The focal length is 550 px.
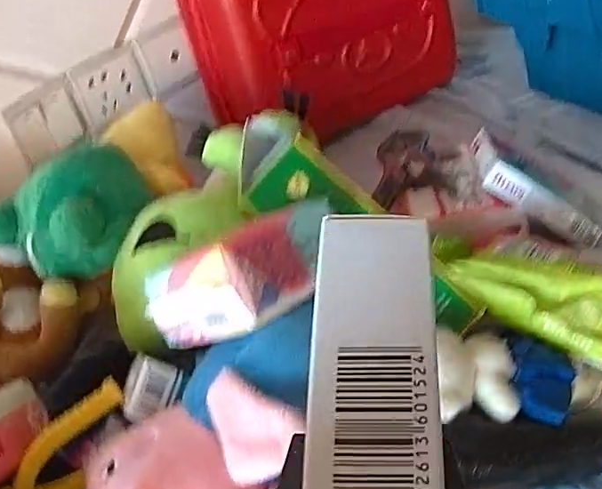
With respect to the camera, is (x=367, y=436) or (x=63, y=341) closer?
(x=367, y=436)

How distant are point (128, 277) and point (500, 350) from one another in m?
0.235

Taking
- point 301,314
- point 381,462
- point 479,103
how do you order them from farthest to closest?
1. point 479,103
2. point 301,314
3. point 381,462

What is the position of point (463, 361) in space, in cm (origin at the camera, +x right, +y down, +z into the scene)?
(8.0, 5.7, 25.5)

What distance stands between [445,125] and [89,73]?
1.293 feet

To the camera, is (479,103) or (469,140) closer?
(469,140)

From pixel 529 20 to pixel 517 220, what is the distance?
0.898 ft

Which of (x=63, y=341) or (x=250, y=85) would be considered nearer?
(x=63, y=341)

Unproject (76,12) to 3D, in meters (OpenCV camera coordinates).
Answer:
(-0.250, -0.260, 0.529)

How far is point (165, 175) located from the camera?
448mm

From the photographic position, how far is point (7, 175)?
0.543 metres

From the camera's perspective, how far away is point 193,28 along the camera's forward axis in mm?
530

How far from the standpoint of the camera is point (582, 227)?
1.196ft

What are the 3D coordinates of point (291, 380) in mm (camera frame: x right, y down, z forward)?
(-5, 65, 255)

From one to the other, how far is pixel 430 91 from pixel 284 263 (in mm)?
459

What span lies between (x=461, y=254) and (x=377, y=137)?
0.988 feet

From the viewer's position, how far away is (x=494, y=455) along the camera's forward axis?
23.0 cm

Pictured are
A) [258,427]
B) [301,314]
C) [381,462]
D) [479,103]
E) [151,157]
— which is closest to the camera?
[381,462]

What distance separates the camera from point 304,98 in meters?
0.439

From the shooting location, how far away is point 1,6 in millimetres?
474

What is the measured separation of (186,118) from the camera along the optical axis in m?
0.649

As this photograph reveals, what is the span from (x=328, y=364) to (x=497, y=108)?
1.815 feet

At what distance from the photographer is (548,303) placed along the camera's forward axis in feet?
0.865
